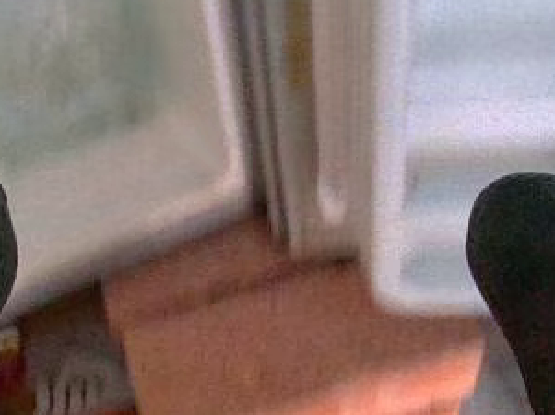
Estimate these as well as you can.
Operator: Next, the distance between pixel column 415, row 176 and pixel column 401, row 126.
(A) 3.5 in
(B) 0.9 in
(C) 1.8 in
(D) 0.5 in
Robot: B
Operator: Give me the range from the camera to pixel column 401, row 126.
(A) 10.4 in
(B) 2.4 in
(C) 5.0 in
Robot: A
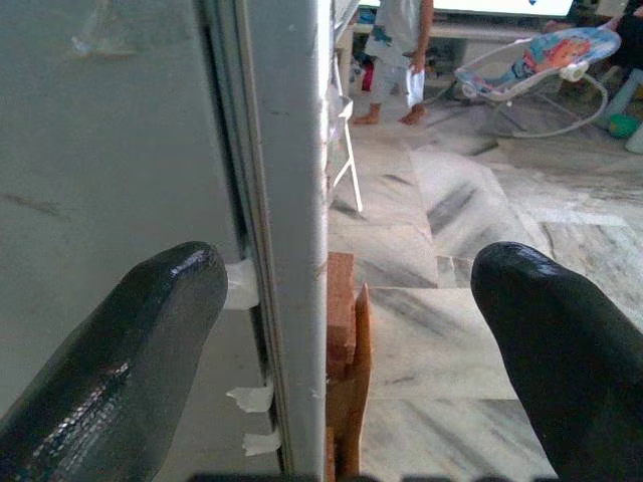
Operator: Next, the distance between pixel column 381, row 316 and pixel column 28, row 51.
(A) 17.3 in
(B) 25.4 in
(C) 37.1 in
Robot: C
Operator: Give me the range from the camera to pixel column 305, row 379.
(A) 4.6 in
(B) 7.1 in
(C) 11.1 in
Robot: C
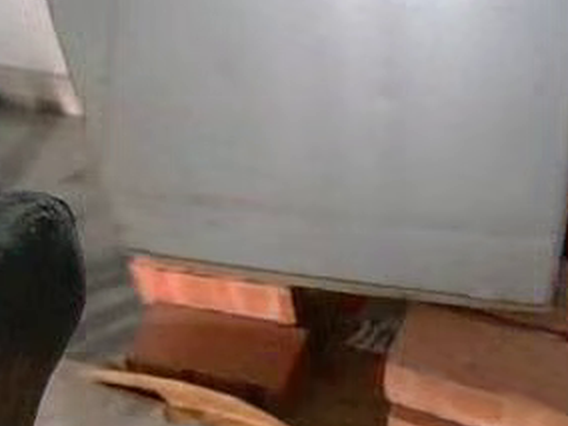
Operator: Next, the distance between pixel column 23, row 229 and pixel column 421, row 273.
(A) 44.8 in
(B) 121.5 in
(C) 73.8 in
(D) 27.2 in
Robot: D
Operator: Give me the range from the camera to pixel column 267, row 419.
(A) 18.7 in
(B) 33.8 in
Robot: B
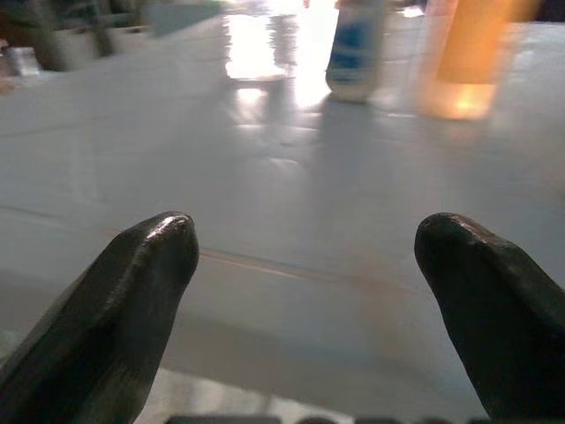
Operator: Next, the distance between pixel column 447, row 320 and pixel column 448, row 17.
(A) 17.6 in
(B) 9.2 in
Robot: B
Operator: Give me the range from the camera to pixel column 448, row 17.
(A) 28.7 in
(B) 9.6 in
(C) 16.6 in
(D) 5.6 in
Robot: B
